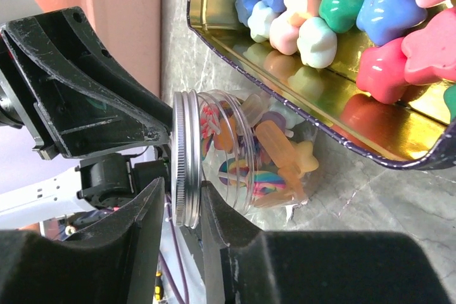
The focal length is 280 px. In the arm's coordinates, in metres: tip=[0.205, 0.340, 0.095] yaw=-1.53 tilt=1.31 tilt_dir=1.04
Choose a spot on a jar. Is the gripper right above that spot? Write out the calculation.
Jar: pixel (242, 142)
Where the gripper would land: (234, 178)
Gap right in the image ~ -0.002 m
Gap up in the image ~ 0.021 m
Image right, in the arm's axes = (cos(yaw), sin(yaw)) = (cos(-1.53), sin(-1.53)) = (0.041, -0.999)
Image up, in the arm's axes = (-sin(yaw), cos(yaw)) = (0.999, 0.041)
Move = gap right * image right + gap up * image up = -0.002 * (0.041, -0.999) + 0.021 * (0.999, 0.041) = (0.021, 0.003) m
Goal = tip + move = (0.205, 0.340) + (0.021, 0.003) = (0.226, 0.343) m
Distance to move = sqrt(0.021**2 + 0.003**2) = 0.021 m
Lined up (within 0.02 m)? 0.021 >= 0.02, so no
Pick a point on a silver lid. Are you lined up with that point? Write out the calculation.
Silver lid: pixel (186, 123)
Where the gripper would land: (234, 178)
Gap right in the image ~ 0.005 m (measured in the arm's xy plane; from this camera angle, the point appears left of the landing spot)
Gap up in the image ~ 0.036 m
Image right, in the arm's axes = (cos(yaw), sin(yaw)) = (cos(-1.53), sin(-1.53)) = (0.041, -0.999)
Image up, in the arm's axes = (-sin(yaw), cos(yaw)) = (0.999, 0.041)
Move = gap right * image right + gap up * image up = 0.005 * (0.041, -0.999) + 0.036 * (0.999, 0.041) = (0.036, -0.004) m
Goal = tip + move = (0.205, 0.340) + (0.036, -0.004) = (0.241, 0.336) m
Distance to move = sqrt(0.036**2 + (-0.004)**2) = 0.036 m
Lined up (within 0.02 m)? 0.036 >= 0.02, so no
